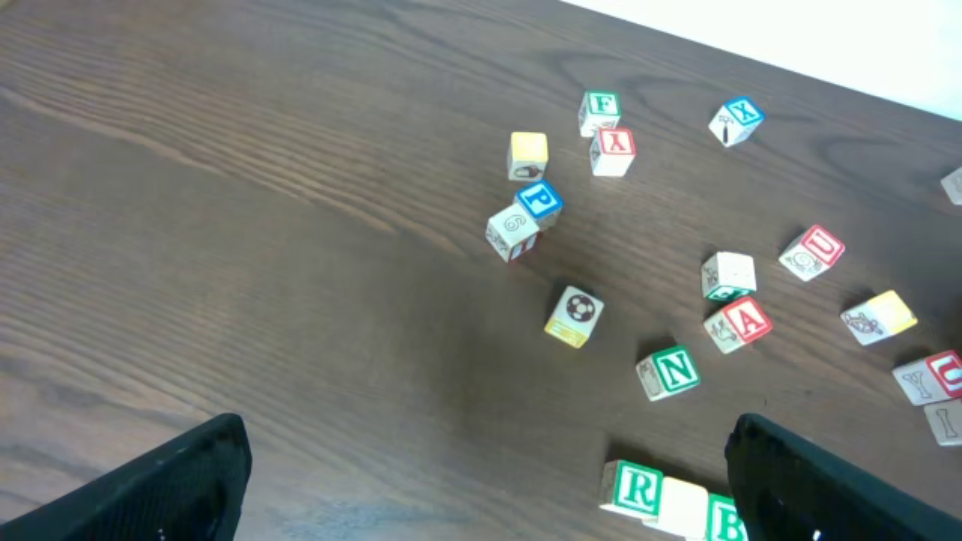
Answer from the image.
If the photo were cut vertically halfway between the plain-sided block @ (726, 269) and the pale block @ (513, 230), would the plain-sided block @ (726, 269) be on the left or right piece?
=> Right.
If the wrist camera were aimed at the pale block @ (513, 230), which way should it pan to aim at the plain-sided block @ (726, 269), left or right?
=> Right.
